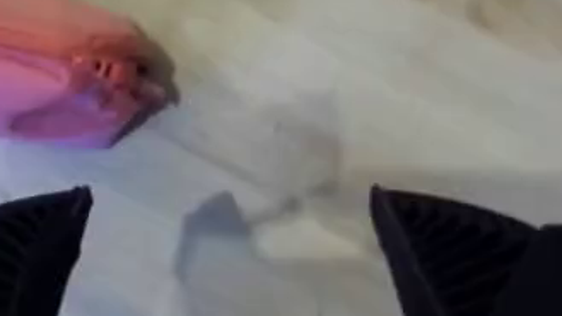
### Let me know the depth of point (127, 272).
36.6 centimetres.

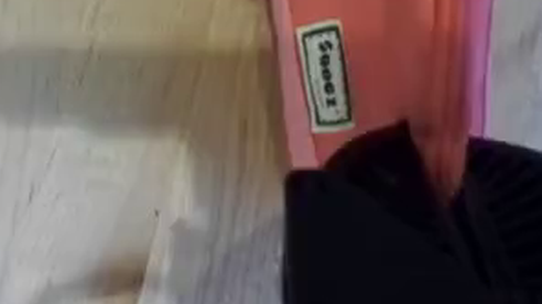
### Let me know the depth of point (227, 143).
25.9 centimetres.

